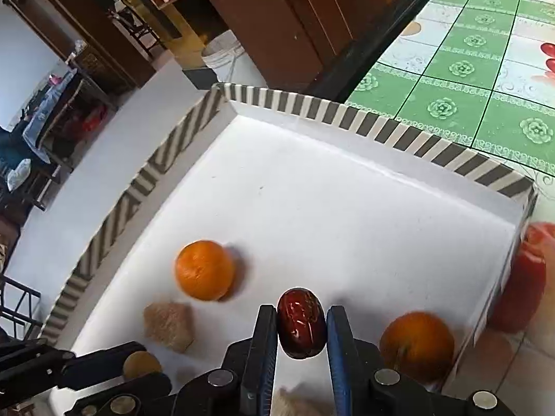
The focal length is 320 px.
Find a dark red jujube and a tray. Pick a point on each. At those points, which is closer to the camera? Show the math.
Dark red jujube: at (301, 322), depth ≈ 11.5 cm
Tray: at (344, 189), depth ≈ 18.3 cm
Compare the depths: 11.5 < 18.3
Closer to the camera: dark red jujube
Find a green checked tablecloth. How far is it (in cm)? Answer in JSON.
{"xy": [552, 137], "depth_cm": 14.6}
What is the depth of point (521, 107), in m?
0.165
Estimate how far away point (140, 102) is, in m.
2.661
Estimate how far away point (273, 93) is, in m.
0.192
